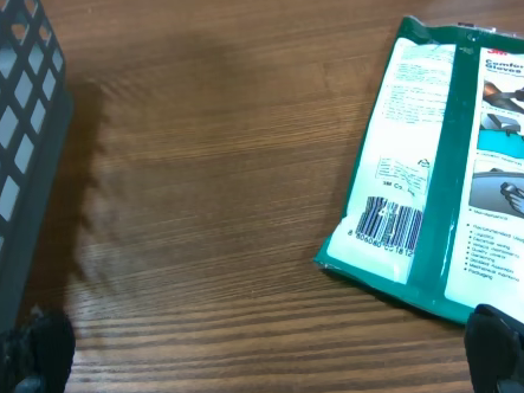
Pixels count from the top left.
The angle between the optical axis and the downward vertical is 37 degrees.
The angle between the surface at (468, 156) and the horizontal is 2 degrees.
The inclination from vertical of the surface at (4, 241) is 13 degrees.
